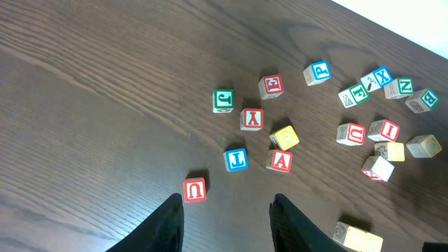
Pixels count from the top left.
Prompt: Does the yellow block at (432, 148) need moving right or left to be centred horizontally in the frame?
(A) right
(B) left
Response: B

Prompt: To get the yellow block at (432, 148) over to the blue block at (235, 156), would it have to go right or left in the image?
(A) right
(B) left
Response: B

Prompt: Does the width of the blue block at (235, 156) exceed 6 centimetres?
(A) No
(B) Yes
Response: A

